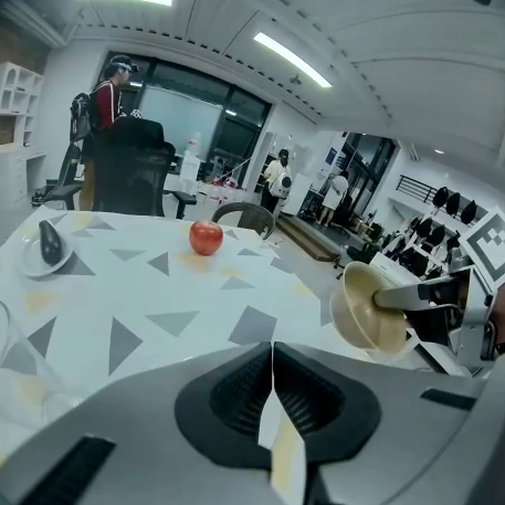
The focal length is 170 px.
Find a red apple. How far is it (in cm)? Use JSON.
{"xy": [204, 234], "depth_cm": 34.8}
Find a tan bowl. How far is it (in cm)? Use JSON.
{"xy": [374, 328], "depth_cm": 19.1}
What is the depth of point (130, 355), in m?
0.14
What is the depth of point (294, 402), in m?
0.07
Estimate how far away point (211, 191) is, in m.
3.07
